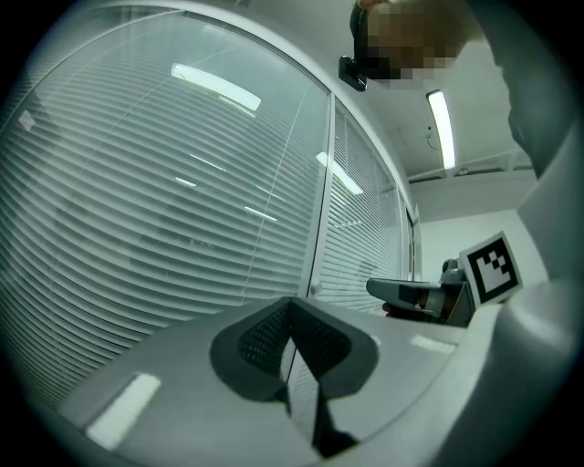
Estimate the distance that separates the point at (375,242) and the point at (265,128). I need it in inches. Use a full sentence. In the real scene, the point at (375,242) and the point at (265,128) are separated by 27.8 inches, point to point.
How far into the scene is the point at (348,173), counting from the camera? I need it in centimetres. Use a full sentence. Measured from the camera, the point at (348,173) is 57.7 centimetres away.
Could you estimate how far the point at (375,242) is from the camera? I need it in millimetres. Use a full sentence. The depth of the point at (375,242) is 664 millimetres.
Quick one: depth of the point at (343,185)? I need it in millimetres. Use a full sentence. From the viewpoint of this photo, the point at (343,185) is 532 millimetres away.
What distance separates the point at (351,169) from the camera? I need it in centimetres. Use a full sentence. From where the picture was taken, the point at (351,169) is about 60.8 centimetres away.
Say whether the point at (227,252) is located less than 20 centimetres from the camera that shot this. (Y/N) N.
